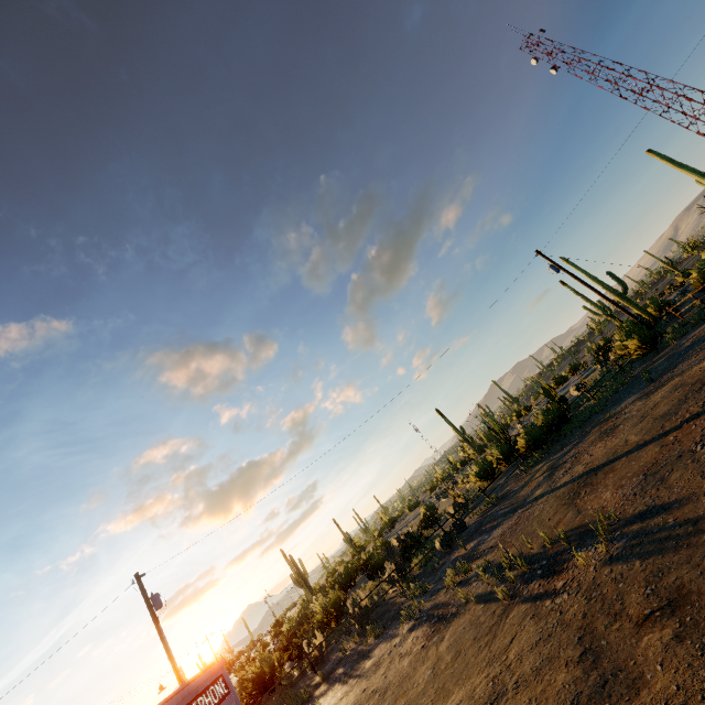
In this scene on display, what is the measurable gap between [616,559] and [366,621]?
13.6 meters

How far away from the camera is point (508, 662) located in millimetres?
5387

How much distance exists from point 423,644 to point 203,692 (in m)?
7.96

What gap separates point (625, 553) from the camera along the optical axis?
17.8 ft

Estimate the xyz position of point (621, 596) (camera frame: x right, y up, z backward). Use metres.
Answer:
(3.60, -3.26, -4.71)

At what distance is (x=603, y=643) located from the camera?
4281 millimetres

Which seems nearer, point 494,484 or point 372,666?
point 372,666

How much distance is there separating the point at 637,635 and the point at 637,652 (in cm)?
24

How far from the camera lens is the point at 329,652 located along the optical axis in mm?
15953

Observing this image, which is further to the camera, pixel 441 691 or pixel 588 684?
pixel 441 691

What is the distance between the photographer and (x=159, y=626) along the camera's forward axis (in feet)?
54.5

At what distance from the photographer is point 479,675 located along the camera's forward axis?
5684mm

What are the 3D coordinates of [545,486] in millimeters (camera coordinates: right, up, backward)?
(6778, -4693, -12359)

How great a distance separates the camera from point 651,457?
7.75 m

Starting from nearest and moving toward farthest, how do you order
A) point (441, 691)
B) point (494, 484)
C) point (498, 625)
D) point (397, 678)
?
point (441, 691) → point (498, 625) → point (397, 678) → point (494, 484)

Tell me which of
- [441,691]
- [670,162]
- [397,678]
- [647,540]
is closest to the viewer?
[647,540]

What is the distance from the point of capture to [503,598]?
741 cm

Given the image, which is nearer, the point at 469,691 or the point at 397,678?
the point at 469,691

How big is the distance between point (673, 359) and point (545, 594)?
12.8 metres

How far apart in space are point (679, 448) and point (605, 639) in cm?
470

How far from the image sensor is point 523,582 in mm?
7352

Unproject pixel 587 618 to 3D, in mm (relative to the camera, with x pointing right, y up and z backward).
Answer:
(3245, -3670, -4863)

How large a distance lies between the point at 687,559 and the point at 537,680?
246 cm
